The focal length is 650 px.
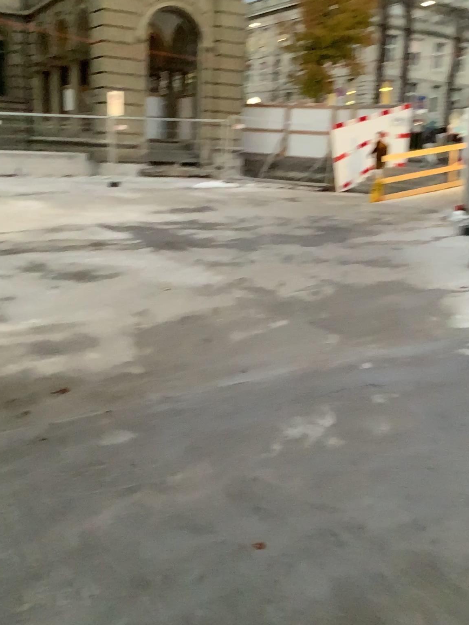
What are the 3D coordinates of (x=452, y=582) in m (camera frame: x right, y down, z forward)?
(0.76, 0.94, 2.23)

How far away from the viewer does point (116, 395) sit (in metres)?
3.90

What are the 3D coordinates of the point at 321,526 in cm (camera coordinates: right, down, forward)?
(34, 85, 256)

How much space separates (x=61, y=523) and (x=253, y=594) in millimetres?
863

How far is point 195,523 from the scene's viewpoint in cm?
258

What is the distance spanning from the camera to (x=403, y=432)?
3.42m

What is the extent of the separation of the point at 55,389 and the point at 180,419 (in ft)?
2.98

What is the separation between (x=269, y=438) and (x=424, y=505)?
2.97 feet

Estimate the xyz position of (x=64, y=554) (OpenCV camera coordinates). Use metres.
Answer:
(-0.63, 0.89, 2.38)

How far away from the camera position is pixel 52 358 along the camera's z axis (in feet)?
14.8

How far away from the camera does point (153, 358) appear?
4550mm

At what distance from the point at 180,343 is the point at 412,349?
1725 millimetres

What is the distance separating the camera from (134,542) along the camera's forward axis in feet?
8.06

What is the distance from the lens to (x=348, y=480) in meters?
2.92

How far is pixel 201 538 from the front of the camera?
2.48m

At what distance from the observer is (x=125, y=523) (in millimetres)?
2575
